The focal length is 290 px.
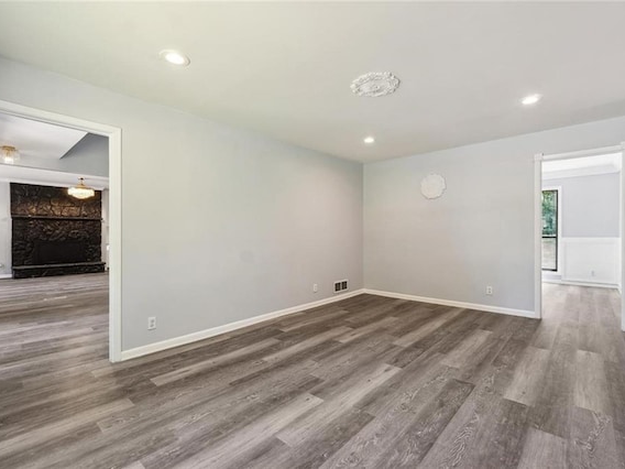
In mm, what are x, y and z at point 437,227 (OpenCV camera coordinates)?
(2084, -119, 4808)

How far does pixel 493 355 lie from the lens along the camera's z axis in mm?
2775

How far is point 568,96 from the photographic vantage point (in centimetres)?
276

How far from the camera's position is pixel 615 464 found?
143 centimetres

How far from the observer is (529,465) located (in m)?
1.44

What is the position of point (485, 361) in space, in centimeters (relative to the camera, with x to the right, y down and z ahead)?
(160, 117, 264)

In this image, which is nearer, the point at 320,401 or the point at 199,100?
the point at 320,401

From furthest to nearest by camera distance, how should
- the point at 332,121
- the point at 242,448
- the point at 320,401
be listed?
the point at 332,121 → the point at 320,401 → the point at 242,448

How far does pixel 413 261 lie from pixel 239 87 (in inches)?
153

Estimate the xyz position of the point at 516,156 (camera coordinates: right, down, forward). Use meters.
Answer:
(2.88, -1.09, 4.03)

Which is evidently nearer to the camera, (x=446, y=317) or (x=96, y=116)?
(x=96, y=116)

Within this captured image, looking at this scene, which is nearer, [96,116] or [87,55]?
[87,55]

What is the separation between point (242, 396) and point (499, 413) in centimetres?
175

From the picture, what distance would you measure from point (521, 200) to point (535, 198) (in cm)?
17

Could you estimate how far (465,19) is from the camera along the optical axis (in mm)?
1764

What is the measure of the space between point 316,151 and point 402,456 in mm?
4155

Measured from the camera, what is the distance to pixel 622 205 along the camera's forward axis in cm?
333

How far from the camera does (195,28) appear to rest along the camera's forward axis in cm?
191

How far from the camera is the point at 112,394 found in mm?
2244

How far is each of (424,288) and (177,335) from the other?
3788 mm

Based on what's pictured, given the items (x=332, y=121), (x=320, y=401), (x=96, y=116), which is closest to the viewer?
(x=320, y=401)

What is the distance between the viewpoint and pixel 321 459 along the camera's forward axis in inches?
60.3

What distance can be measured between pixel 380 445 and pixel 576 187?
25.6 feet
